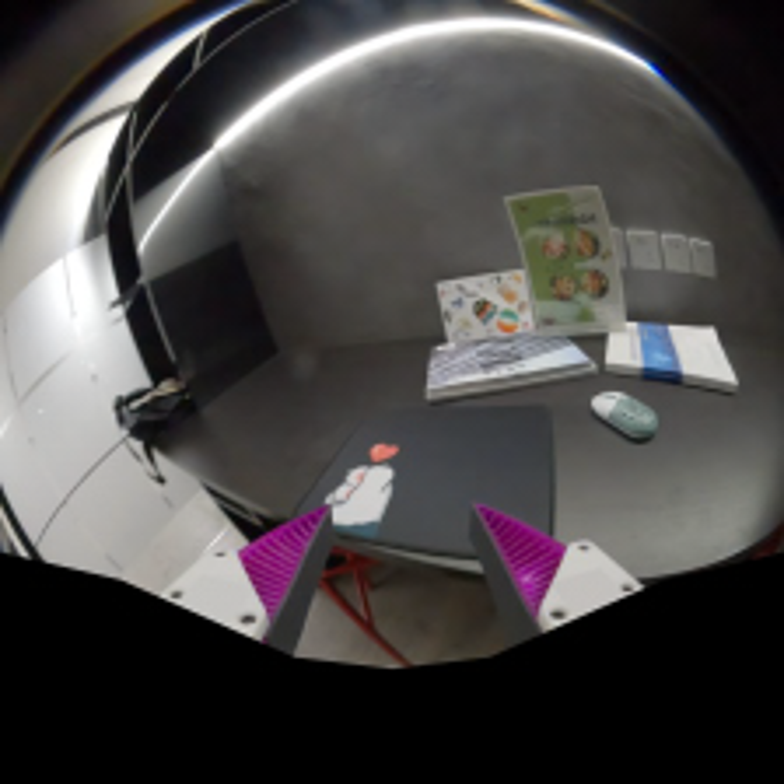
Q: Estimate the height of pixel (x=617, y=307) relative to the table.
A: It's 2.9 inches up.
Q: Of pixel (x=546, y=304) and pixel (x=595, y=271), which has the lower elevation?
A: Pixel (x=546, y=304) is lower.
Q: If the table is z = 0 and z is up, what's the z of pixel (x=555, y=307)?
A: It's 3.0 inches up.
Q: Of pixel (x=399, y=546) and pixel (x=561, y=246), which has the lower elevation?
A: Pixel (x=399, y=546) is lower.
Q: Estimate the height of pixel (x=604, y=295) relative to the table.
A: Its height is 4.0 inches.
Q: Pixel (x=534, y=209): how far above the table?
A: Its height is 11.3 inches.
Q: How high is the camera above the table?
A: The camera is at 9.9 inches.
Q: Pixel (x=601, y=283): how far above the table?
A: It's 5.0 inches up.
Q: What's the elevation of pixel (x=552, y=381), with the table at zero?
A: Its height is 0.0 inches.
